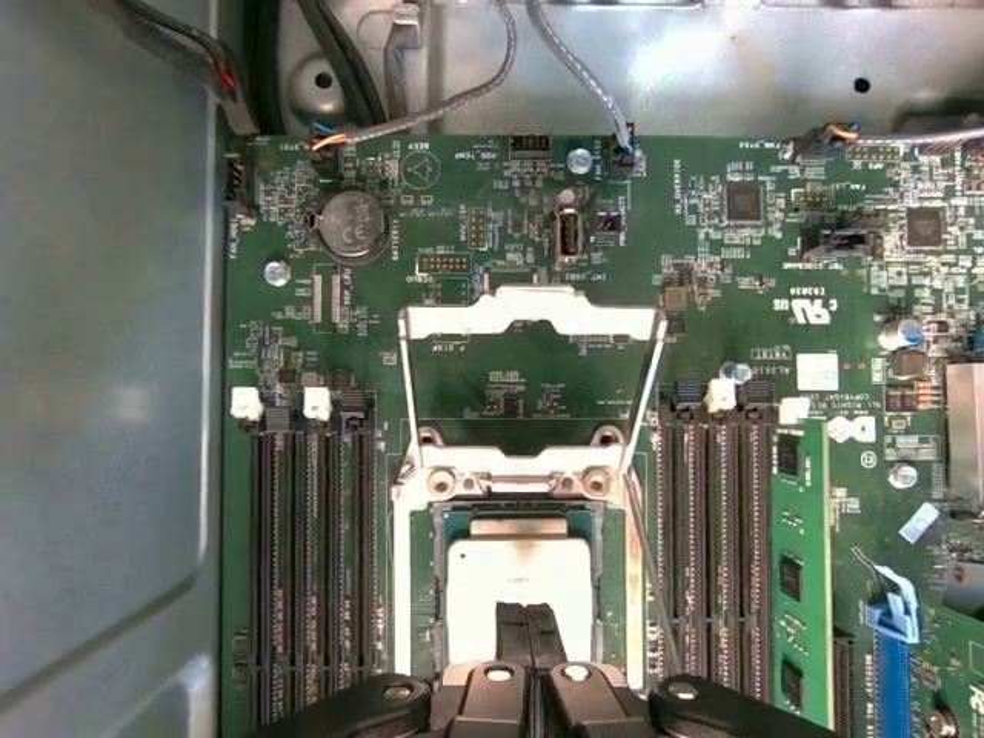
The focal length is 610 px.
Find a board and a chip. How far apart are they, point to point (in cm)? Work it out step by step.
Board: at (709, 234), depth ~ 19.1 cm
Chip: at (743, 196), depth ~ 19.2 cm
Offset in the image plane ~ 1.7 cm
Depth offset = 19.2 - 19.1 = 0.1 cm
Total distance = sqrt(offset in the image plane**2 + depth offset**2) = sqrt(1.7**2 + 0.1**2) = 1.7 cm
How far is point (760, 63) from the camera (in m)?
0.208
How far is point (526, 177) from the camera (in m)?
0.191
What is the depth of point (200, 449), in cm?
17.8
